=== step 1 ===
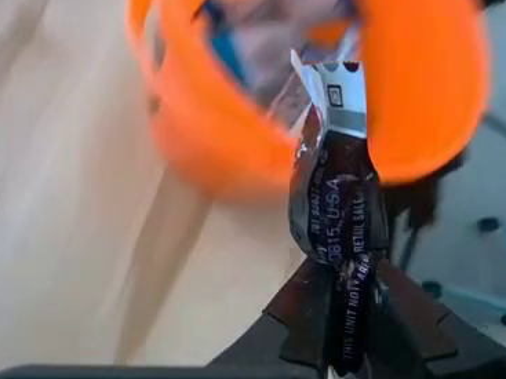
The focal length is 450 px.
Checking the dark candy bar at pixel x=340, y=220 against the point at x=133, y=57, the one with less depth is the dark candy bar at pixel x=340, y=220.
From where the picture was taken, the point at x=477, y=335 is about 0.064 m away.
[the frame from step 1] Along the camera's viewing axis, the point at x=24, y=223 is 0.214 m out.
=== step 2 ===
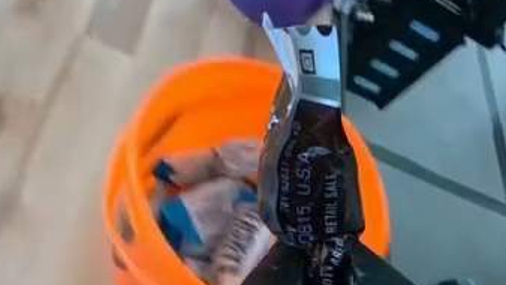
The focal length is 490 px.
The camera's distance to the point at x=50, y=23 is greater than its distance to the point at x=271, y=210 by 0.286 m.
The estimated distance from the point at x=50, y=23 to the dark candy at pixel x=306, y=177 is 0.344 m.
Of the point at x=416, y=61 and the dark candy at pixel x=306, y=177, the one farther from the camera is the point at x=416, y=61.
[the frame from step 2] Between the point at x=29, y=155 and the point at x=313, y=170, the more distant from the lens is the point at x=29, y=155.
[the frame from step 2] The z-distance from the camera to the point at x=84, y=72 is 0.369 m.
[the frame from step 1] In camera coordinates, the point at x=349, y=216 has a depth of 0.089 m.
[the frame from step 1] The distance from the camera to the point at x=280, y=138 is 0.141 m.
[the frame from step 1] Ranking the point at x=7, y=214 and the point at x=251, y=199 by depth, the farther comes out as the point at x=251, y=199.
